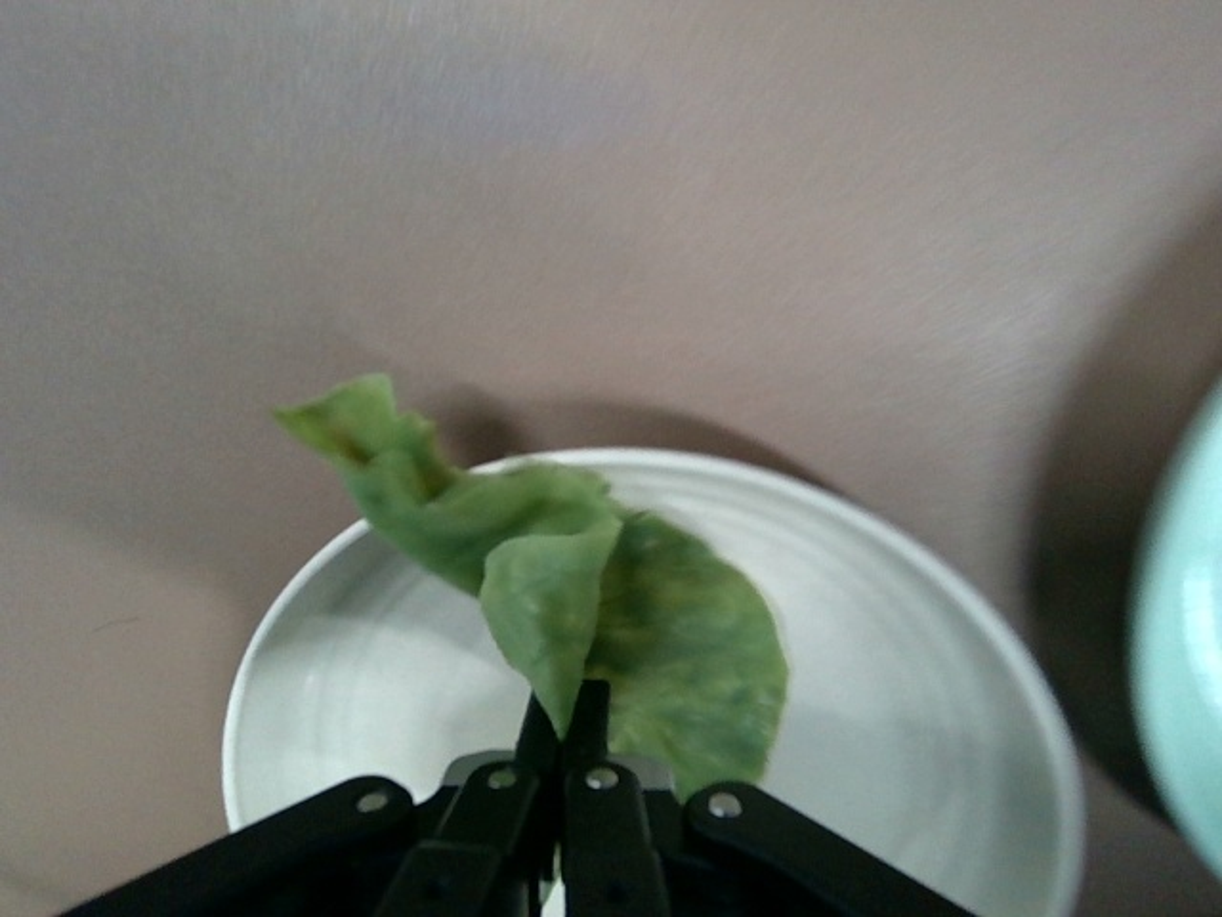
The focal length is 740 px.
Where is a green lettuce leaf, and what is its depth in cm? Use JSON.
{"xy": [594, 583], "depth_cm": 14.2}
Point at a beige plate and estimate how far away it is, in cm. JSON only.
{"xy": [896, 709], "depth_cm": 17.3}
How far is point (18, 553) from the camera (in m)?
0.198
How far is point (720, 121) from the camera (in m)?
0.149
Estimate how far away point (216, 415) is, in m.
0.180
